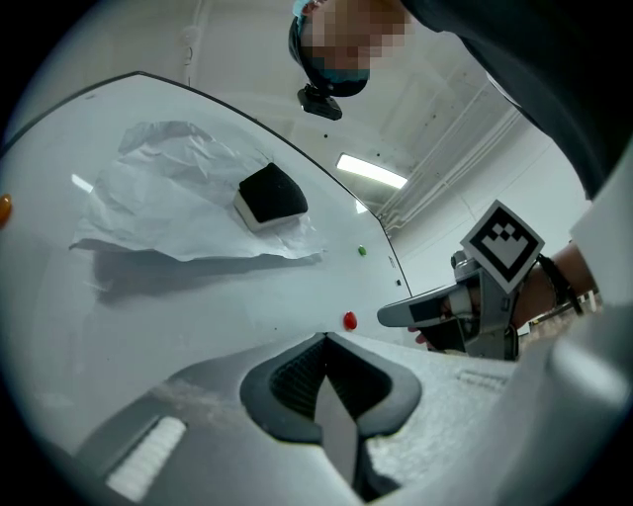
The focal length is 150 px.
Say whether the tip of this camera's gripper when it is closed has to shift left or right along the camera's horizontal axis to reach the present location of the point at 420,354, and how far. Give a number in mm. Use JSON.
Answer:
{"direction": "right", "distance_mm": 46}

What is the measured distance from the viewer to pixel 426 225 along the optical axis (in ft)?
9.291

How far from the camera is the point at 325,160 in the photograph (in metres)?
2.389

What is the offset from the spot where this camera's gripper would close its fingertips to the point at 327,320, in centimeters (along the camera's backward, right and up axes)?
(-8.9, 0.3, -3.8)

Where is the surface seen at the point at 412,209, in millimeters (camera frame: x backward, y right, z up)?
(-2750, 1943, 978)

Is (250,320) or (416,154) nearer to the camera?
(250,320)

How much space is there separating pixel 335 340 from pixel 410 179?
10.664 feet

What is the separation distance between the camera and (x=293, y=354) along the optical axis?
0.073 metres

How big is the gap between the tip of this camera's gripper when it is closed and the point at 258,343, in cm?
7.2

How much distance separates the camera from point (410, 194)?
9.260 feet

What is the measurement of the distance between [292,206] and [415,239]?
11.962 ft

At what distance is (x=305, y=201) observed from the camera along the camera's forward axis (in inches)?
9.19

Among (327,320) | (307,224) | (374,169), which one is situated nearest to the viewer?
(327,320)

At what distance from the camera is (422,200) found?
8.333ft

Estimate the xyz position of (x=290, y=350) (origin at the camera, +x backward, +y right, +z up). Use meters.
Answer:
(-0.077, -0.017, -0.055)

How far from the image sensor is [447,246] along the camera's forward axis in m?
2.423

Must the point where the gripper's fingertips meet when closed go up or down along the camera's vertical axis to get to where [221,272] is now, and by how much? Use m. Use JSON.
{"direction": "up", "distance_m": 0.038}

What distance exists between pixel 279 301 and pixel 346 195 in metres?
0.555

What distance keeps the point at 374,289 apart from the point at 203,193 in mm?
387

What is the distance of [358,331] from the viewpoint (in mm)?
235

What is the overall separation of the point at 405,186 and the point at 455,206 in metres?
1.110

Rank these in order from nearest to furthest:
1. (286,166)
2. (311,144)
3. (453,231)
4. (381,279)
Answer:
1. (286,166)
2. (381,279)
3. (311,144)
4. (453,231)

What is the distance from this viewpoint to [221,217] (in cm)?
14.4

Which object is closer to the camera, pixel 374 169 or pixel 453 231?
pixel 374 169

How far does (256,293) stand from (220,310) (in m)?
0.041

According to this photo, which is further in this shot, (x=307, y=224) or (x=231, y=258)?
(x=307, y=224)

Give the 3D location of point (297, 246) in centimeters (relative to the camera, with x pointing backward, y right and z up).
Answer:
(-21.6, -3.3, 1.3)
